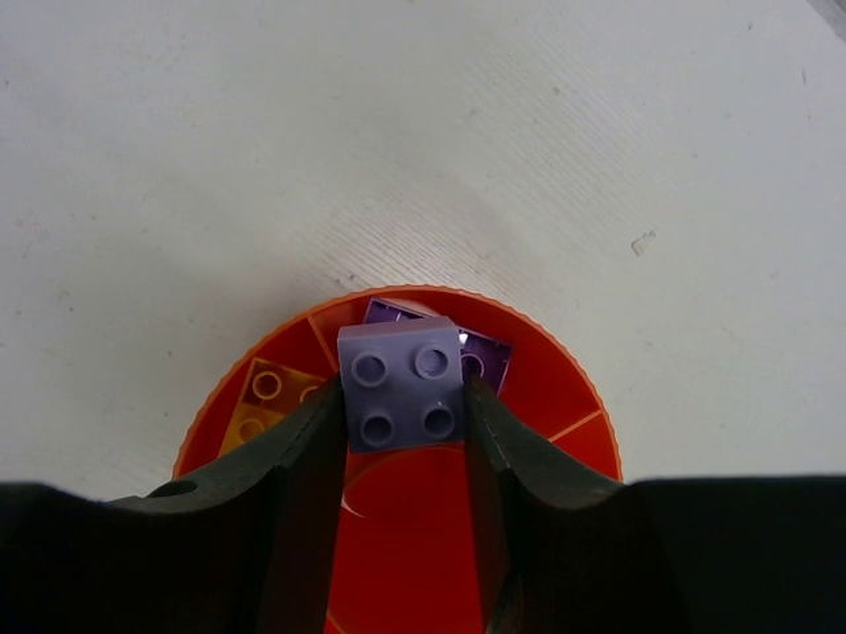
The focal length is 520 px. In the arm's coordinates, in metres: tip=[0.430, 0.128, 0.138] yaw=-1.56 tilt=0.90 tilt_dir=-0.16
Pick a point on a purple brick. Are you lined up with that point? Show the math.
Purple brick: pixel (401, 366)
Spot straight below the gripper: (407, 388)
Offset right in the image ≈ -0.005 m
Offset up in the image ≈ 0.008 m
Image right, in the arm's axes = (cos(yaw), sin(yaw)) = (cos(-1.56), sin(-1.56)) = (0.011, -1.000)
Image up, in the arm's axes = (-sin(yaw), cos(yaw)) = (1.000, 0.011)
Move = offset right × image right + offset up × image up = -0.005 × (0.011, -1.000) + 0.008 × (1.000, 0.011) = (0.008, 0.005) m
Goal = tip + move = (0.430, 0.128) + (0.008, 0.005) = (0.438, 0.133) m
Length of the move = √(0.008² + 0.005²) = 0.009 m
Lined up (within 0.02 m)? 0.009 < 0.02, so yes
